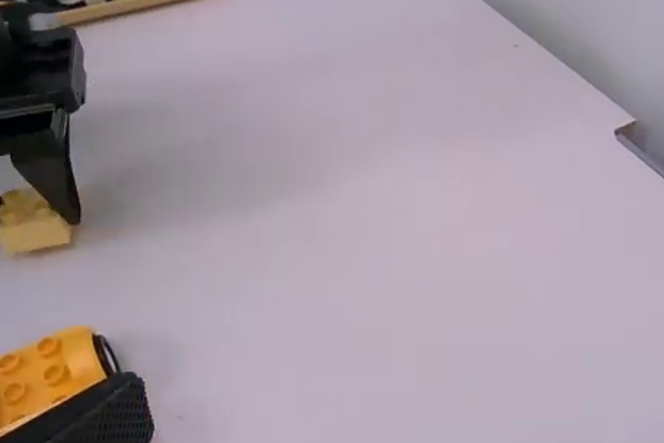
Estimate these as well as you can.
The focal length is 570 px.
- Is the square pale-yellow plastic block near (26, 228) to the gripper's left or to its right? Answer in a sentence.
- Relative to the end effector, the square pale-yellow plastic block near (26, 228) falls on the left.
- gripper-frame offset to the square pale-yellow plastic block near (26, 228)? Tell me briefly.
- It's 21.4 cm left, 7.9 cm down and 19.6 cm forward.
